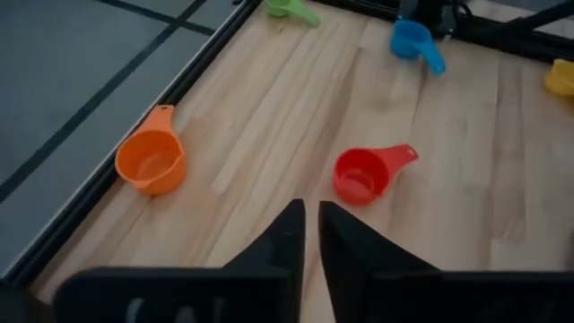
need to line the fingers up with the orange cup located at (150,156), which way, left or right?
I'm going with left.
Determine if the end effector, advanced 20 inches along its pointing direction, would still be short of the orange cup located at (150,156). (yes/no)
No.
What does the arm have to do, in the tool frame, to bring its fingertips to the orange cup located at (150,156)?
It's 8.6 inches left, 3.2 inches down and 12.3 inches forward.
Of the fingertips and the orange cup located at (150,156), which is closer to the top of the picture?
The orange cup located at (150,156) is closer to the top edge than the fingertips.
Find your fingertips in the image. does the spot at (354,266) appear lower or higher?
In the image, the spot at (354,266) appears lower than the fingertips.
